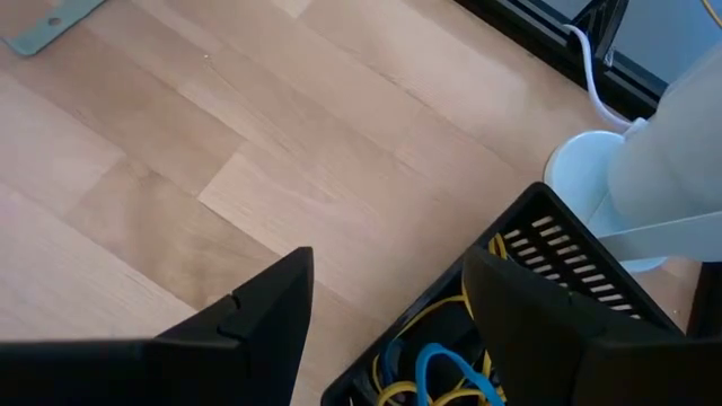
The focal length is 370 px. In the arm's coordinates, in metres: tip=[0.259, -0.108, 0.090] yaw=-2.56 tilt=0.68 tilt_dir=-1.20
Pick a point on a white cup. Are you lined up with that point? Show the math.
White cup: pixel (615, 193)
Where the gripper would land, going straight down: (345, 288)
Offset right in the picture ≈ 0.162 m
Offset up in the picture ≈ 0.057 m
Picture right, in the arm's axes = (cos(yaw), sin(yaw)) = (cos(-2.56), sin(-2.56)) = (-0.836, -0.549)
Picture up, in the arm's axes = (-sin(yaw), cos(yaw)) = (0.549, -0.836)
Move = offset right × picture right + offset up × picture up = 0.162 × (-0.836, -0.549) + 0.057 × (0.549, -0.836) = (-0.104, -0.137) m
New position = tip + move = (0.259, -0.108) + (-0.104, -0.137) = (0.155, -0.245) m
Length of the move = √((-0.104)² + (-0.137)²) = 0.172 m
Lined up (within 0.02 m)? 0.172 ≥ 0.02, so no
